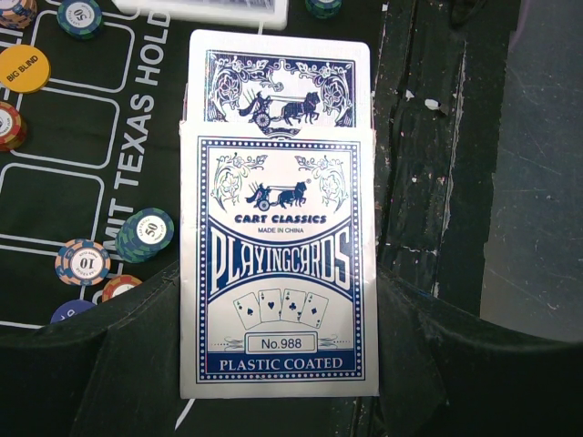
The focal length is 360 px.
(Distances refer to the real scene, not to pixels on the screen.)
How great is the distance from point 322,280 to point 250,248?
25 mm

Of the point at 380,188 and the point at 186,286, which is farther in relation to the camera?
the point at 380,188

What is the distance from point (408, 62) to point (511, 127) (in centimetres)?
14.4

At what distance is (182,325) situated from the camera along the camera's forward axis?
11.0 centimetres

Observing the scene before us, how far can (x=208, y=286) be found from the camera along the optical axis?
4.38 inches

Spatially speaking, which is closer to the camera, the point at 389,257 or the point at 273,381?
the point at 273,381

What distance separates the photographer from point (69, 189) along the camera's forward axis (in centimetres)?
34.1

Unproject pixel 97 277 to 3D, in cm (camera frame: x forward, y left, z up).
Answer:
(32.0, 16.9, -5.0)

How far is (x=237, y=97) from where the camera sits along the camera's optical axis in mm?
118

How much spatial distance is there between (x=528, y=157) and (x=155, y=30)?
0.44m

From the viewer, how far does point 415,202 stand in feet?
1.29

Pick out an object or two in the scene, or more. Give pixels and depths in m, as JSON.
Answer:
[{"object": "blue-backed card", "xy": [280, 86], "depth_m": 0.120}, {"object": "yellow disc", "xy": [24, 69], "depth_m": 0.341}, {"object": "blue-and-white playing card box", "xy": [280, 274], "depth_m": 0.113}]

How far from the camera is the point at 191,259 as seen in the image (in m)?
0.11

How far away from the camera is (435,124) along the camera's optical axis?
40.3cm

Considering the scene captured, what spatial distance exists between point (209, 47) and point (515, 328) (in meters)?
0.43

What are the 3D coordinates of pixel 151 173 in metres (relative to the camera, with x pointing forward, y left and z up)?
(0.353, 0.132, 0.048)

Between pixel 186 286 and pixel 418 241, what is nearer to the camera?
pixel 186 286

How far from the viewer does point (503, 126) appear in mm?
412
